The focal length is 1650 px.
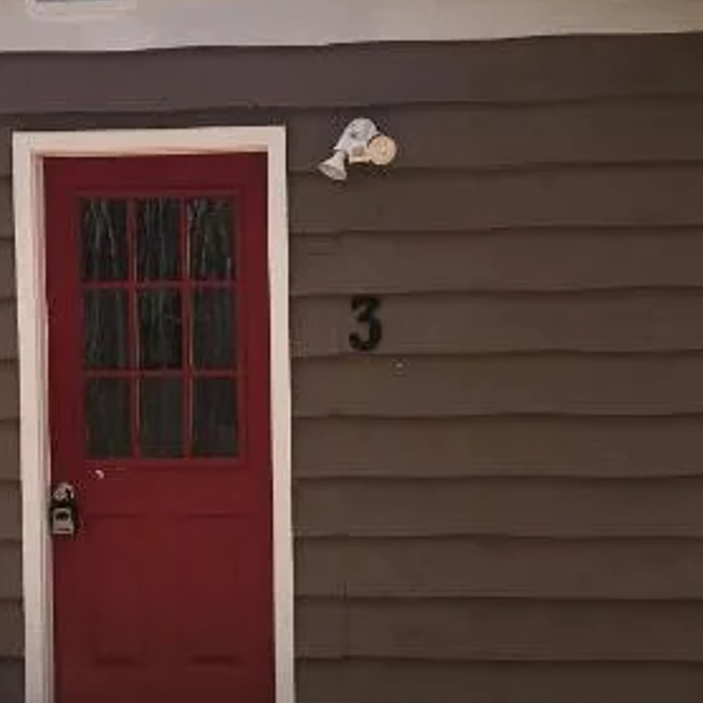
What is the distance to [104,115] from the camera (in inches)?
210

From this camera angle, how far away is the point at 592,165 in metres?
5.21

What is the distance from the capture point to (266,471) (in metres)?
5.38

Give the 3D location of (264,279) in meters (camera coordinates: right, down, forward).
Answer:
(-0.28, -0.23, 5.39)

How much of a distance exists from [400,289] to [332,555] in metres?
0.87

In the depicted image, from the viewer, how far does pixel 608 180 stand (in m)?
5.21

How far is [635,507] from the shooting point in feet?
17.1

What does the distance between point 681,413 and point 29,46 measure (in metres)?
2.39

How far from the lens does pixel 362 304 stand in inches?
207

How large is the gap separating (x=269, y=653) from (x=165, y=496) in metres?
0.62

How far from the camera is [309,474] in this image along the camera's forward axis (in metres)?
5.26

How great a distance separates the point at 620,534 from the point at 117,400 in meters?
1.70

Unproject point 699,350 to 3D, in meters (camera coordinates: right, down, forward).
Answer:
(1.09, 0.00, 5.18)

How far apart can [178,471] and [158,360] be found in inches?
14.6

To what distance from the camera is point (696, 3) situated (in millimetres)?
5186

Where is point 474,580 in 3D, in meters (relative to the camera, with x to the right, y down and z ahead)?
(0.39, 0.73, 5.24)

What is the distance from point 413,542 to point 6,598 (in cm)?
135

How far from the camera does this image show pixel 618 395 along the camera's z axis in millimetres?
5208
